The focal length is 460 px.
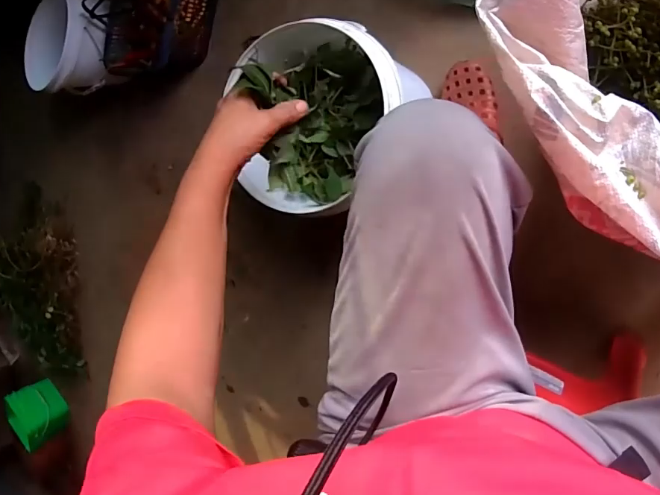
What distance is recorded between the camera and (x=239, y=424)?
1.105 metres

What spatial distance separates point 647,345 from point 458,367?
0.505 m

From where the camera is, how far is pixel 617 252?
609mm

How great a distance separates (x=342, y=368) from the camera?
38.1 centimetres

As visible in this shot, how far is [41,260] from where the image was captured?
48.67 inches

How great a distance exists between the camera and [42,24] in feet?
2.618

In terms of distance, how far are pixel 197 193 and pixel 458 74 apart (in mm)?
469

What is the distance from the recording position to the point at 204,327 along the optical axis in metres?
0.348

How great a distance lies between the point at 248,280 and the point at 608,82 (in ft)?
2.693

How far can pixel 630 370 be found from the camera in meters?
0.551

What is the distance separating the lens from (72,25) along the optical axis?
0.771 m

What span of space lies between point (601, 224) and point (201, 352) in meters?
0.353

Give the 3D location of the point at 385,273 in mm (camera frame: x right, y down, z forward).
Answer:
(40, 18, 323)

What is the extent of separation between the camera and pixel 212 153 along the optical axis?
40.3 cm

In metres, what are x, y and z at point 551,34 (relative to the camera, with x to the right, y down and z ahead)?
(0.154, -0.158, 0.277)

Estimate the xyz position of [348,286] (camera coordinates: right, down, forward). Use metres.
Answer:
(0.015, 0.031, 0.361)
